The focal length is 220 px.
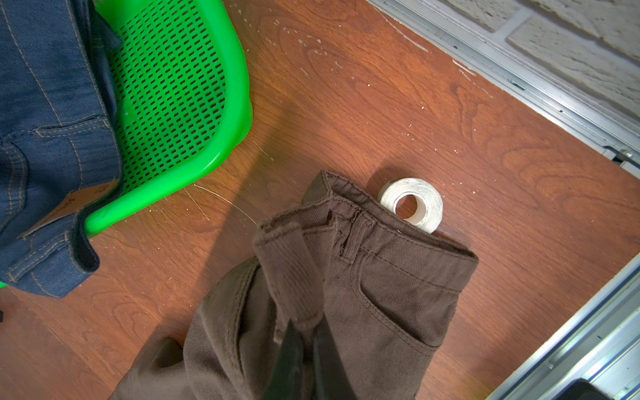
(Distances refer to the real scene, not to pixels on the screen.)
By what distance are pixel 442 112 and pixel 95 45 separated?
34.4 centimetres

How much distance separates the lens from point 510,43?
8.67 inches

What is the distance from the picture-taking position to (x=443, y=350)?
0.23m

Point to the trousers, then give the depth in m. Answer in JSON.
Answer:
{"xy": [380, 294], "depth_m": 0.220}

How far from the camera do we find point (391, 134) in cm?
22.4

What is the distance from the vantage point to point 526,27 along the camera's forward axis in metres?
0.20

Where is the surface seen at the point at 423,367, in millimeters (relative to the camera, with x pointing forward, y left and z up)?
(218, -108, -154)

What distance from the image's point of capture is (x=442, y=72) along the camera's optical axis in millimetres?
212

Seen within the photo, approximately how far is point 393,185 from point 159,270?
0.998ft

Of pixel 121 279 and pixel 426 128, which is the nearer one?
pixel 426 128

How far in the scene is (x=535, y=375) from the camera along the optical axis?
23.0 centimetres

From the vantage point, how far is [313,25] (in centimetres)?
23.0

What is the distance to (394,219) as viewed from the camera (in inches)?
8.23

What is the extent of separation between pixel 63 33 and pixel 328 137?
0.23 meters

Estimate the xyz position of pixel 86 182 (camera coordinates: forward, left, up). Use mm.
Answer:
(242, 244, 16)

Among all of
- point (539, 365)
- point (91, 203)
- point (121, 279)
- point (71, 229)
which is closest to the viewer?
point (71, 229)

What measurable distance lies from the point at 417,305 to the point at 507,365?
0.383 ft

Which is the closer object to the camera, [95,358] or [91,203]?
[91,203]
